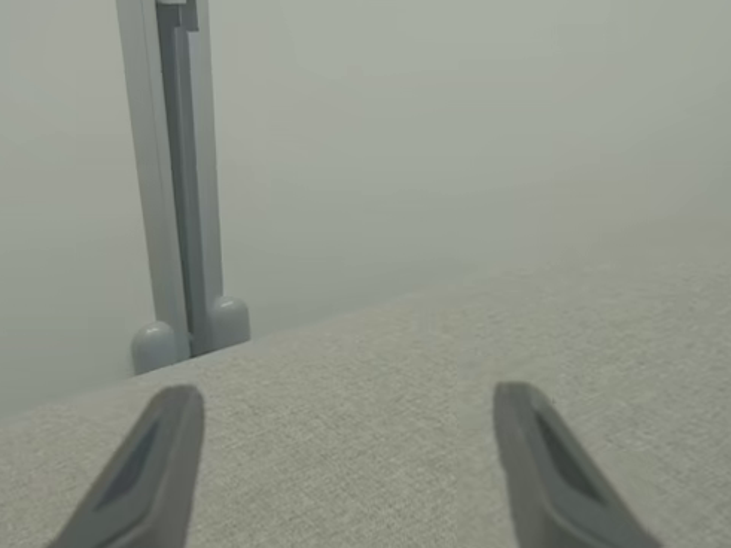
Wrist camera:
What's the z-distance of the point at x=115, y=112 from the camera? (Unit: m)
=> 0.553
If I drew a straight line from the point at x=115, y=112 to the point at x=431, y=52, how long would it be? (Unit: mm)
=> 312
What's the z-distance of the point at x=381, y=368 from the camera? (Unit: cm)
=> 32.6
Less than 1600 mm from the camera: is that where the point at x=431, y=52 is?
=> Yes.
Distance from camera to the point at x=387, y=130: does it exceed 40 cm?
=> Yes.
